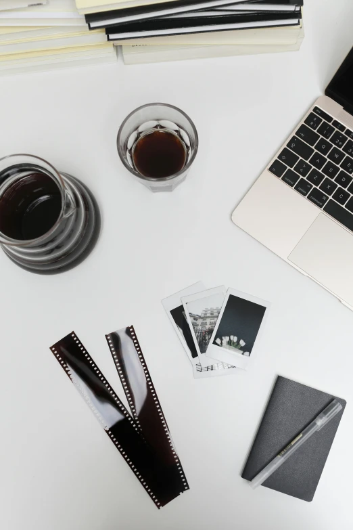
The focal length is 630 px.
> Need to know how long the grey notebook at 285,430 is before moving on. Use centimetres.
12.6 cm
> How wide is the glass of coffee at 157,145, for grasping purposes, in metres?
0.093 m
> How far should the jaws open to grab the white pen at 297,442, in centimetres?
1.1 cm
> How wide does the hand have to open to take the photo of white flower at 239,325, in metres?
0.047 m
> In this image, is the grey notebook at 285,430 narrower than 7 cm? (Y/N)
N
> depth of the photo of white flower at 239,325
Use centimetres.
73.6 cm
